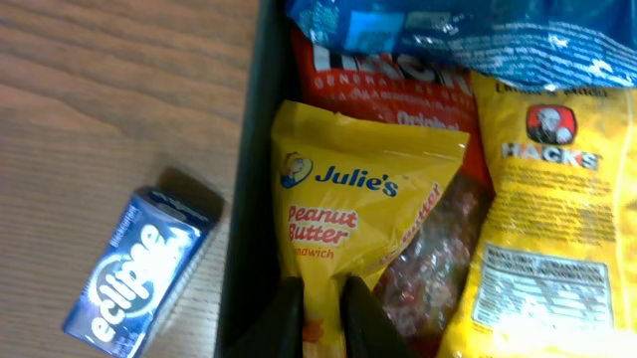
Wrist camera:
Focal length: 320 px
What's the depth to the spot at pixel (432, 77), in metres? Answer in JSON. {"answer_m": 0.126}
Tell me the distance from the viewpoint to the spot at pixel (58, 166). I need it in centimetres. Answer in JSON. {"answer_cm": 16.6}
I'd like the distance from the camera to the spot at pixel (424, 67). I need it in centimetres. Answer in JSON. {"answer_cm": 12.6}
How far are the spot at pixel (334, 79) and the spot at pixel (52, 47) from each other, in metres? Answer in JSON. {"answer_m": 0.148}
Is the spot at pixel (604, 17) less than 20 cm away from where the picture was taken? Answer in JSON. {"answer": true}
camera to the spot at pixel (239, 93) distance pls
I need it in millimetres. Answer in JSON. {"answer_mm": 161}
